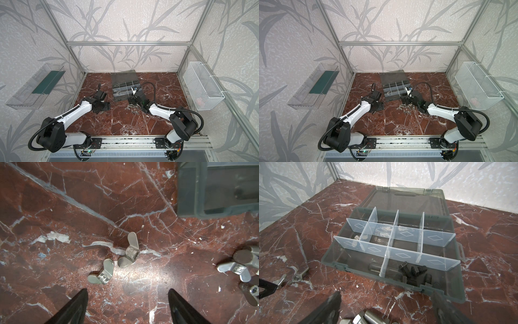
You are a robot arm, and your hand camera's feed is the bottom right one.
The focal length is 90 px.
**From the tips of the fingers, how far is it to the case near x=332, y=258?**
0.203 m

